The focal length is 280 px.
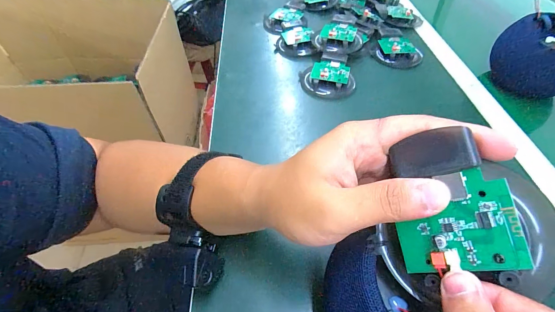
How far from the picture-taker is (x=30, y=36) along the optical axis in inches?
33.39

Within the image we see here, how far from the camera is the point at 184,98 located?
1.06 m

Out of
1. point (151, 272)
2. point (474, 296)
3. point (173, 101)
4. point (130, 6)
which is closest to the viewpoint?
point (474, 296)

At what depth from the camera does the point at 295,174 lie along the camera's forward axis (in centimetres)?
17.8

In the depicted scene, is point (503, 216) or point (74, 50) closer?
point (503, 216)

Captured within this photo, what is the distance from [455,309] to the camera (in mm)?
131

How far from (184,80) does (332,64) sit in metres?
0.71

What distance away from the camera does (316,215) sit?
16.3 centimetres

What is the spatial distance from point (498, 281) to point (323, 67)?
39.7 centimetres

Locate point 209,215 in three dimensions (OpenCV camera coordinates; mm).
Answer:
(-58, 51, 242)

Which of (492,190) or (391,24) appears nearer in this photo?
(492,190)

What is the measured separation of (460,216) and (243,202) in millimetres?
144

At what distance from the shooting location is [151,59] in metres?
0.95

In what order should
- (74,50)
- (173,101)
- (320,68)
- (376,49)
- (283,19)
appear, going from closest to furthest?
1. (320,68)
2. (376,49)
3. (283,19)
4. (74,50)
5. (173,101)

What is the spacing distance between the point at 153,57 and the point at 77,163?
75.4cm

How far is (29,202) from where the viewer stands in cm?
28.5

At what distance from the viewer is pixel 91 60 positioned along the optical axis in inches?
36.29

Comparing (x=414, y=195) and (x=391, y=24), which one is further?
(x=391, y=24)

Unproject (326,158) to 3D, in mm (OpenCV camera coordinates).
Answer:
(31, 1, 170)

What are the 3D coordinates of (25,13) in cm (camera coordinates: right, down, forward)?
(-68.4, -38.8, 79.8)

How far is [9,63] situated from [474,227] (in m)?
1.22

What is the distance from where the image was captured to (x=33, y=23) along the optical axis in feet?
2.70

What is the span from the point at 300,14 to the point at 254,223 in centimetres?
51.3
